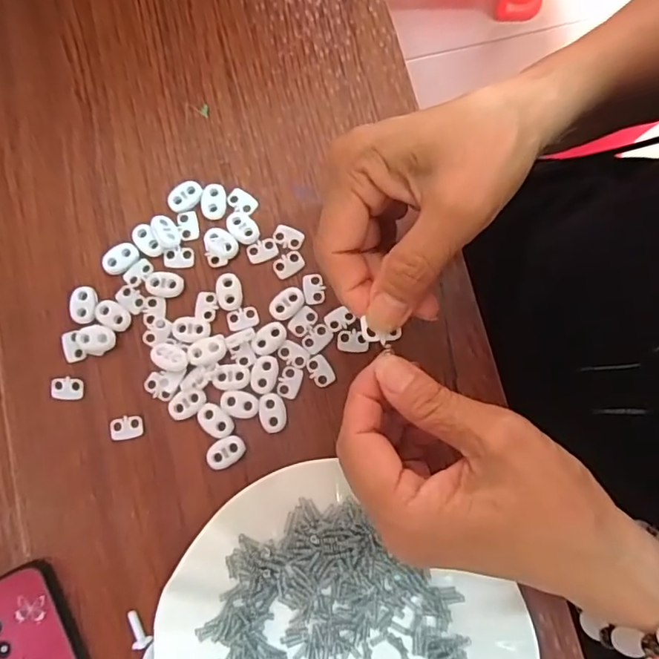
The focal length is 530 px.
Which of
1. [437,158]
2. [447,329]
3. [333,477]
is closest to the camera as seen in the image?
[437,158]

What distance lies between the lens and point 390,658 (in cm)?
28.8

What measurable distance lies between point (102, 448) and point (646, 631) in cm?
28.1

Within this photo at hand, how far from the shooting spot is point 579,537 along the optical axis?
0.616ft

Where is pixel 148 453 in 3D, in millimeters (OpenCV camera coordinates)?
(-106, 72, 312)

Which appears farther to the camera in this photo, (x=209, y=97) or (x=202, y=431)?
(x=209, y=97)

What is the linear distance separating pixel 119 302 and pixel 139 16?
19.9 centimetres

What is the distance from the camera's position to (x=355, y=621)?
0.953 feet

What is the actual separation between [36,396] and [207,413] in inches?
4.06

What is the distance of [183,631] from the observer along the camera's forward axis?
0.916 feet

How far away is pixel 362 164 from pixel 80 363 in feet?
0.69

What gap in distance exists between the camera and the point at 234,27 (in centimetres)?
36.2

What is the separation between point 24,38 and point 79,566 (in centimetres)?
34.3

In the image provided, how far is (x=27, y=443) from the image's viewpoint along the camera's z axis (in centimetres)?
31.4

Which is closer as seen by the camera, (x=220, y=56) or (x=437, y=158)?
(x=437, y=158)

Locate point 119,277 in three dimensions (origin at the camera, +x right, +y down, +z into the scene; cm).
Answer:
(-12.9, -3.2, 32.8)

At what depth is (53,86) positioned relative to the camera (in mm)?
354

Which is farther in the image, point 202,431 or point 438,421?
point 202,431

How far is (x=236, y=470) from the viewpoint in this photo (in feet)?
1.00

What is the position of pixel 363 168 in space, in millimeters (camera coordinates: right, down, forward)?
(14, -66, 219)

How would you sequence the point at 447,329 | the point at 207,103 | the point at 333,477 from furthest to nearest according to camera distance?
the point at 207,103 → the point at 447,329 → the point at 333,477

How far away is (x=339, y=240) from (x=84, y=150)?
0.709ft

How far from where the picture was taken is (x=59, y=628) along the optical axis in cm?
28.9
